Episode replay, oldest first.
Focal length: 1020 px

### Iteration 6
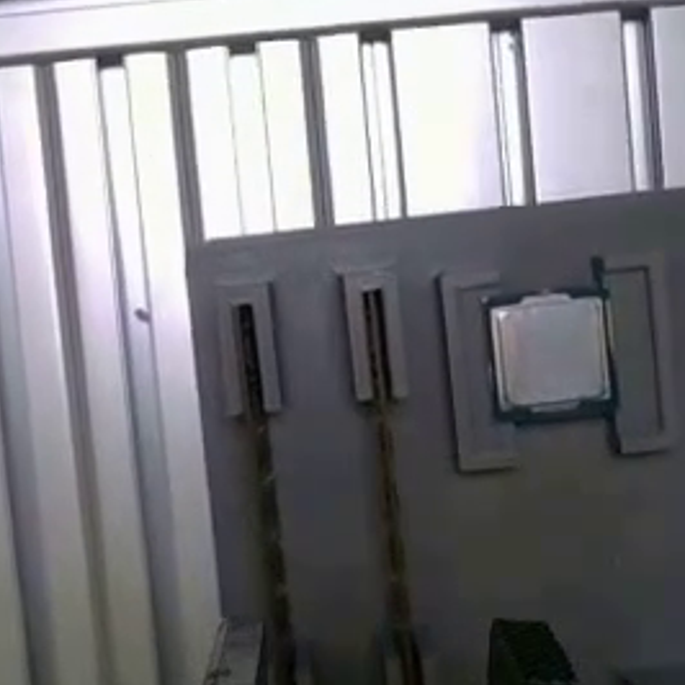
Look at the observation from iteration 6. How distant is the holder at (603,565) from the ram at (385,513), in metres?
0.068

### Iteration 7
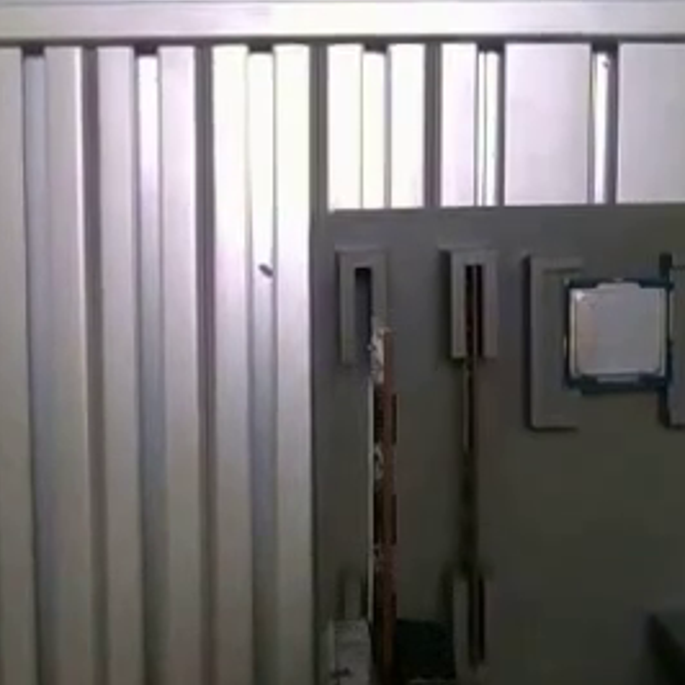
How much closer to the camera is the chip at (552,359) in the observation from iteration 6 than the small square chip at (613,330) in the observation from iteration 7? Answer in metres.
0.048
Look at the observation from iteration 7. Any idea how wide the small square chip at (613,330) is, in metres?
0.033
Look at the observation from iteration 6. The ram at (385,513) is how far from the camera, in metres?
0.305
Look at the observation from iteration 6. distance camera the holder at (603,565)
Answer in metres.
0.307
